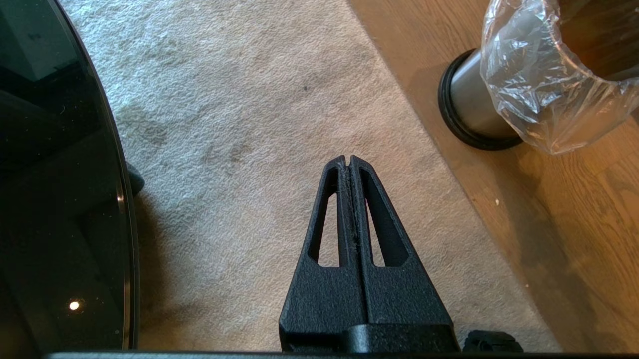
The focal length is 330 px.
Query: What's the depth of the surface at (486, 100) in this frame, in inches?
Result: The camera is 23 in from the surface at (486, 100).
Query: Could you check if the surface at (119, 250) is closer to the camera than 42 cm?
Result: Yep
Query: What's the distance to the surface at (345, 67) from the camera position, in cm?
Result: The surface at (345, 67) sits about 71 cm away.
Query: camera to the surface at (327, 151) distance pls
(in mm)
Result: Looks like 686 mm.
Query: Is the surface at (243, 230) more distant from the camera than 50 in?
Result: Nope
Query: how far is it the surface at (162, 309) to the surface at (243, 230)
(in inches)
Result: 8 in
